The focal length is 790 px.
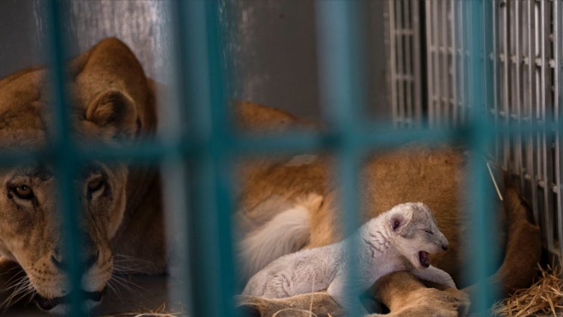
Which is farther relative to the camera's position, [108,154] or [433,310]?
[433,310]

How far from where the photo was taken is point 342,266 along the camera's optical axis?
7.38 feet

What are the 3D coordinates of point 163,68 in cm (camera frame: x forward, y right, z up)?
(348, -52, 40)

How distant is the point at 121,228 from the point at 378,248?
3.74 feet

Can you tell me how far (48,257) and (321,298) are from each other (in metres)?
0.76

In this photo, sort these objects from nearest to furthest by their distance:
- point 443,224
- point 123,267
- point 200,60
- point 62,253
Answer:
point 200,60, point 62,253, point 443,224, point 123,267

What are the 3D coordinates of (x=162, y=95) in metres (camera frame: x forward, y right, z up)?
(3.18, -0.48, 0.25)

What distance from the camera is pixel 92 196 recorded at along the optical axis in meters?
2.45

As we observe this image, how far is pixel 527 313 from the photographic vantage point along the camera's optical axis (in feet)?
7.70

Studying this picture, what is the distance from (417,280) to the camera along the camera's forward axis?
2.30m

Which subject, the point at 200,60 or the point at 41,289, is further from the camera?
the point at 41,289

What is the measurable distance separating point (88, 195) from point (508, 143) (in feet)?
5.35

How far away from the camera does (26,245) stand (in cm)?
226

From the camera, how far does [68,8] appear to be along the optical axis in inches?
42.5

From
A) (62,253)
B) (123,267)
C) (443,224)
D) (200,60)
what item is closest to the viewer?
(200,60)

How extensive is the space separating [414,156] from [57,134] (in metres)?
1.92

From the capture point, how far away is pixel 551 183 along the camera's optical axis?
8.85ft

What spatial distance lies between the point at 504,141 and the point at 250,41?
4.86 feet

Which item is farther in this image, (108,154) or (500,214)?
(500,214)

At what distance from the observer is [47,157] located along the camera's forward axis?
102 centimetres

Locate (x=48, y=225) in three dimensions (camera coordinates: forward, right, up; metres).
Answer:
(2.10, -0.62, -0.18)

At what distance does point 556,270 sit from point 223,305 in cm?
183

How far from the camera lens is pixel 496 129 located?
4.02 ft
